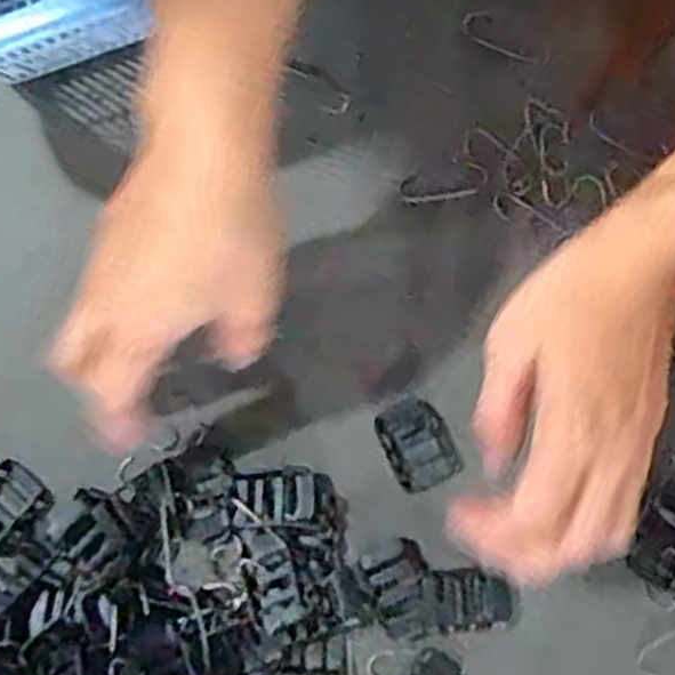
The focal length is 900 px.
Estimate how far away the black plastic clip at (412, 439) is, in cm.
40.6
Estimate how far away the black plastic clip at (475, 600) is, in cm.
39.1
